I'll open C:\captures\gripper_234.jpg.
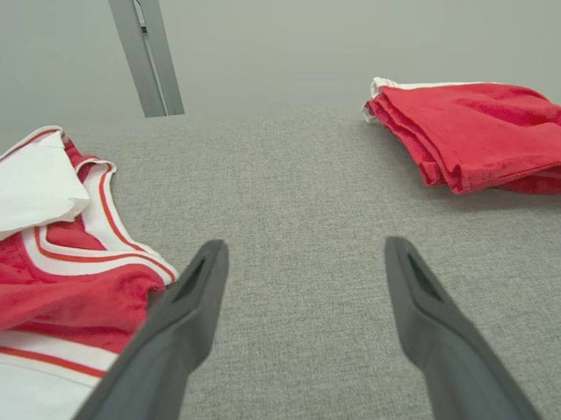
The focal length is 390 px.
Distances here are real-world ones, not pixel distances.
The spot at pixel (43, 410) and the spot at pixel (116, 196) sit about 16 cm from each other.
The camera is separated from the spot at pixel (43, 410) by 17 cm.
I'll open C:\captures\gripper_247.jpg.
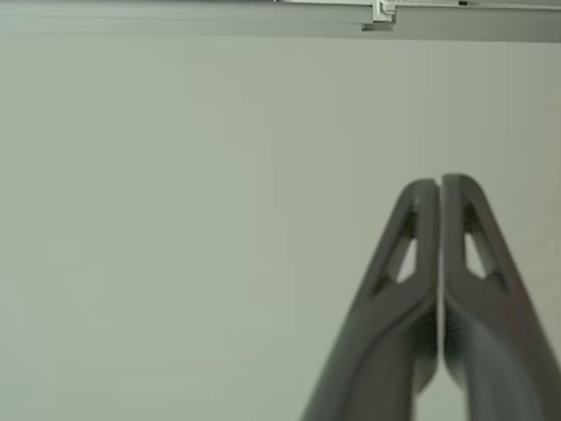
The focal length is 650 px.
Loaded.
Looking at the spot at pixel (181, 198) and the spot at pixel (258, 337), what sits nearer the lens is the spot at pixel (181, 198).
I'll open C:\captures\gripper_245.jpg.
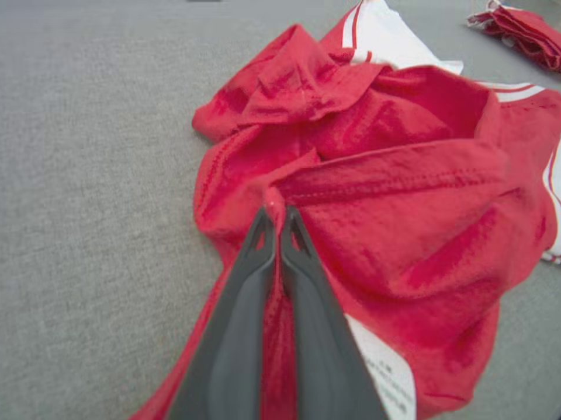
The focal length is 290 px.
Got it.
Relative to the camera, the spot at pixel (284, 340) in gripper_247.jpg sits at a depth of 106 cm.
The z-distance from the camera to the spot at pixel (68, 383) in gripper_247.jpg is 116 cm.
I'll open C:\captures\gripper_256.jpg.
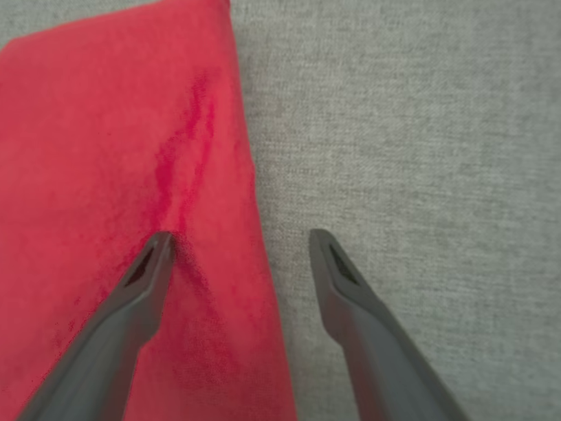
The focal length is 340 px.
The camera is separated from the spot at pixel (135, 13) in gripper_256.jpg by 10 cm.
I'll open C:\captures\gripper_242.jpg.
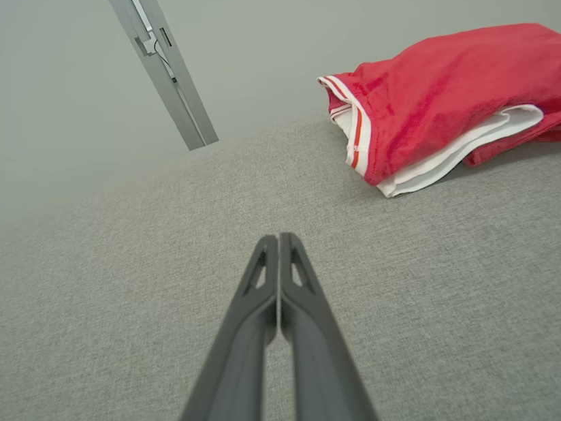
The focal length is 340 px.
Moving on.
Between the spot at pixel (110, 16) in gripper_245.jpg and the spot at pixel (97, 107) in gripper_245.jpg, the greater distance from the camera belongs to the spot at pixel (110, 16) in gripper_245.jpg.
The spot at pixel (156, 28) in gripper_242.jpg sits 64 cm from the camera.
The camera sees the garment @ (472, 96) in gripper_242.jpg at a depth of 25 cm.
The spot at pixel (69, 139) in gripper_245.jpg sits 16 cm from the camera.
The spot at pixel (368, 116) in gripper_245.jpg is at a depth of 16 cm.
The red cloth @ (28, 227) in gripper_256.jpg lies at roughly 10 cm from the camera.
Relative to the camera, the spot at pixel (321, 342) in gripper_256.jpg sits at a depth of 11 cm.
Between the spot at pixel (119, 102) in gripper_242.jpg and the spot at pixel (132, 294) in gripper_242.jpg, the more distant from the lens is the spot at pixel (119, 102) in gripper_242.jpg.
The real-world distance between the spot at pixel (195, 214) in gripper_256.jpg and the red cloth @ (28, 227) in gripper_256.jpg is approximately 6 cm.
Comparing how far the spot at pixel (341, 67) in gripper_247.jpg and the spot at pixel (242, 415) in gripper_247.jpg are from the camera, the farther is the spot at pixel (242, 415) in gripper_247.jpg.
